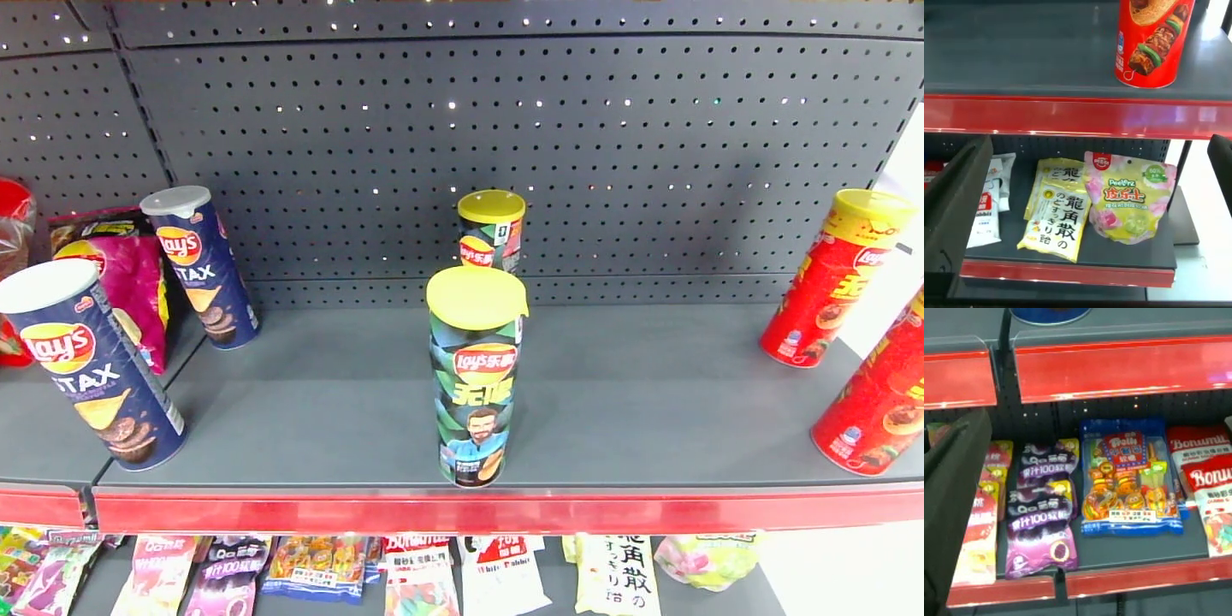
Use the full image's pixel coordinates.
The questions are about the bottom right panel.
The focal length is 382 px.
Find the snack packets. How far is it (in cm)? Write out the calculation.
Pixel: (1123, 476)
Edges: (1084, 477), (1172, 477)
Size in pixels = 1172 - 1084 = 88 px
Actual size ≈ 15.2 cm
Distance from the camera = focal length * actual size / size in pixels = 382 * 15.2 / 88 = 66.0 cm
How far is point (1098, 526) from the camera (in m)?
0.601
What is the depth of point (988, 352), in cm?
26.8
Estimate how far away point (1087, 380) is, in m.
0.278
